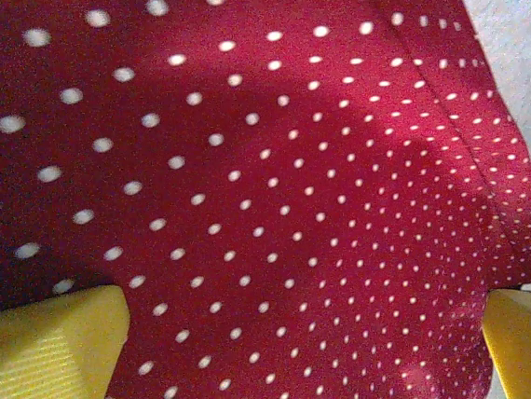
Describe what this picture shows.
A close-up of dark red cloth with white polka dots fills most of the view, with yellow gripper fingers at the lower left and right and a pale surface at the upper right.
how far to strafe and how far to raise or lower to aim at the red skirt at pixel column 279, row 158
left 0.8 cm and up 2.2 cm
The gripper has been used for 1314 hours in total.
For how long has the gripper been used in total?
The gripper has been used for 1314 hours.
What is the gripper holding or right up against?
Red fabric with white dots
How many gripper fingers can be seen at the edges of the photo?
Two
